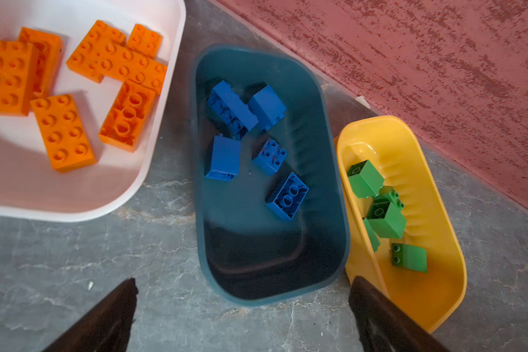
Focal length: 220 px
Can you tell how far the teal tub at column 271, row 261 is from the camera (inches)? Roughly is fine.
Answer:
I'd estimate 10 in.
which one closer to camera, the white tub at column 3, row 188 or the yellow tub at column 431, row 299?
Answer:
The white tub.
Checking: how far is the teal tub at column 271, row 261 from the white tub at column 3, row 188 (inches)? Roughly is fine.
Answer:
11 in or so.
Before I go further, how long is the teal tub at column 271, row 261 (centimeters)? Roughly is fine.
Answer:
That's around 24 cm.
